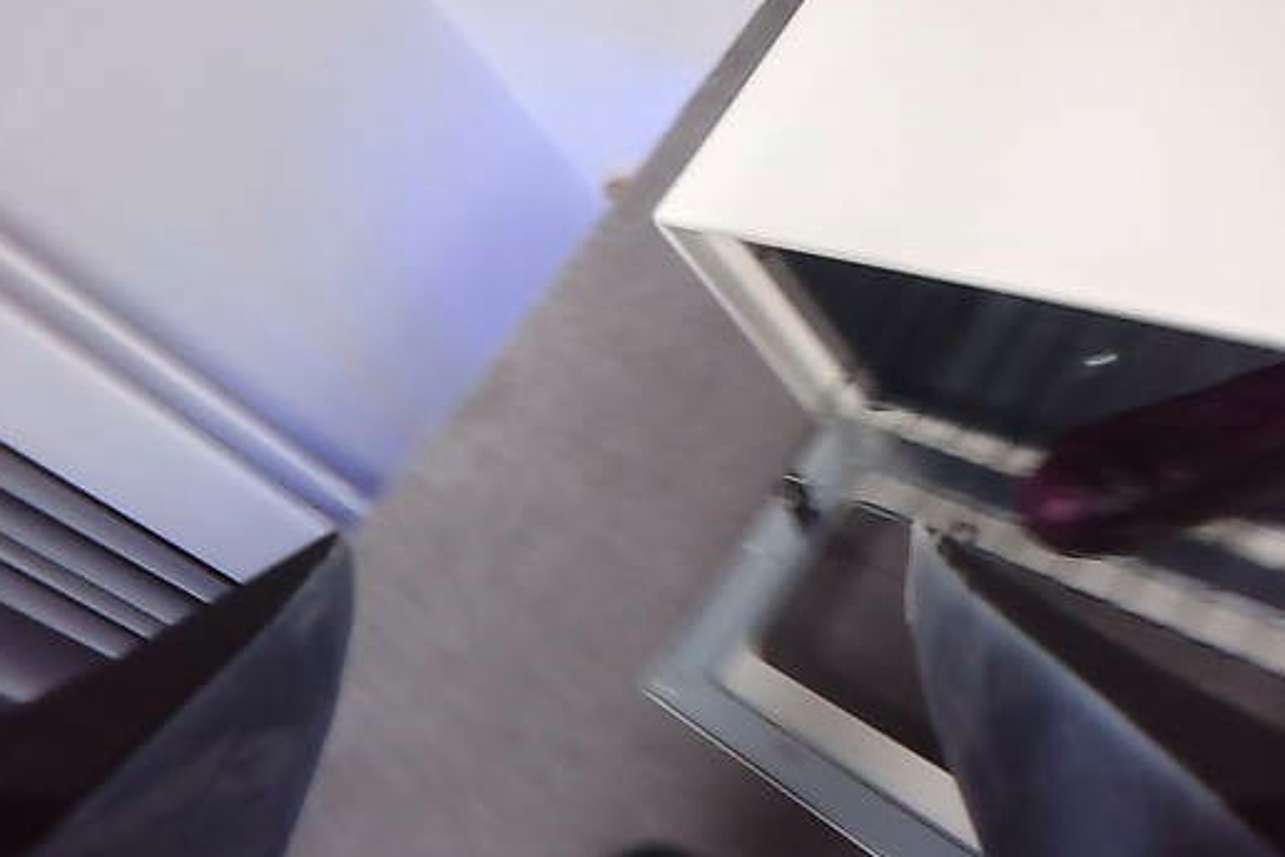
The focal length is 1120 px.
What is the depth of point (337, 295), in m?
1.399
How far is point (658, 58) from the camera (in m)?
1.133
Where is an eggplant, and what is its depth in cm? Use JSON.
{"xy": [1134, 477], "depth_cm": 36.3}
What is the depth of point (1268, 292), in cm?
28.5
